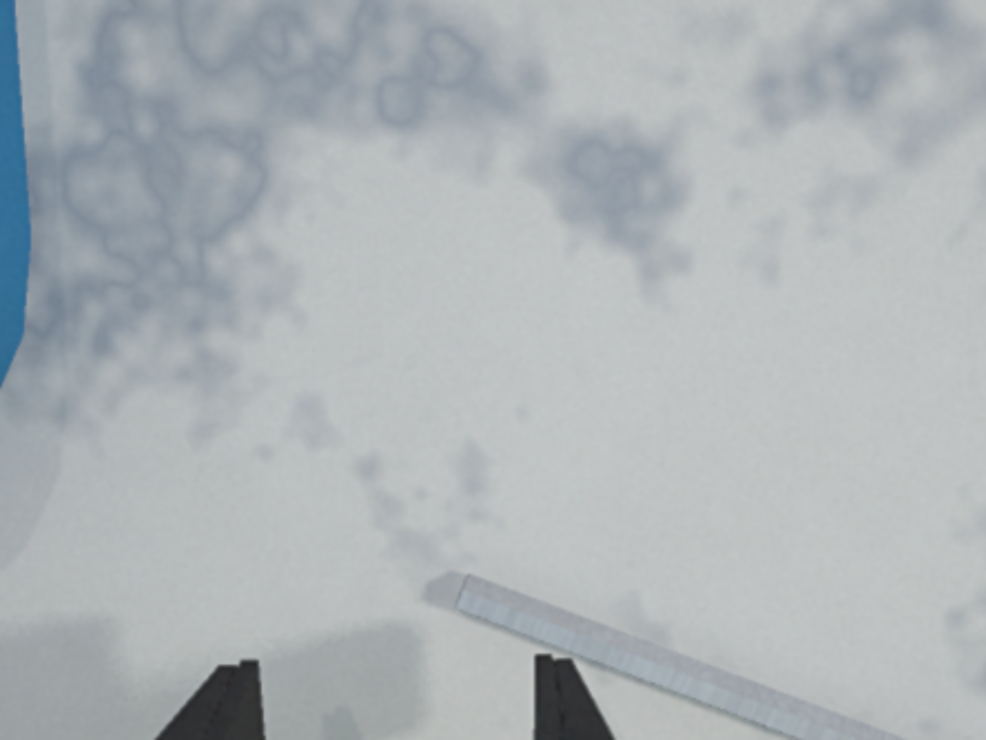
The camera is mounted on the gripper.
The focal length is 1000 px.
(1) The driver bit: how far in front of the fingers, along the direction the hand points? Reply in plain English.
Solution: About 8mm along the axis.
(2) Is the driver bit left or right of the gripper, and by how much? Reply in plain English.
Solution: About 44mm right, I think.
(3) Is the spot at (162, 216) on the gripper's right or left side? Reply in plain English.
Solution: I'd say left.
